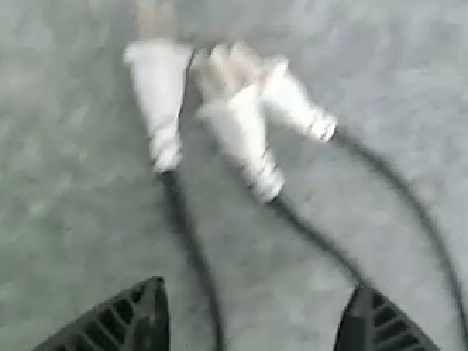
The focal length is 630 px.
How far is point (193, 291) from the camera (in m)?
0.208
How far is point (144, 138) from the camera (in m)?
0.210
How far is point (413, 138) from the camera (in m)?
0.262
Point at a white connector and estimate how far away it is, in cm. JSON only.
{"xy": [231, 116], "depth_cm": 21.4}
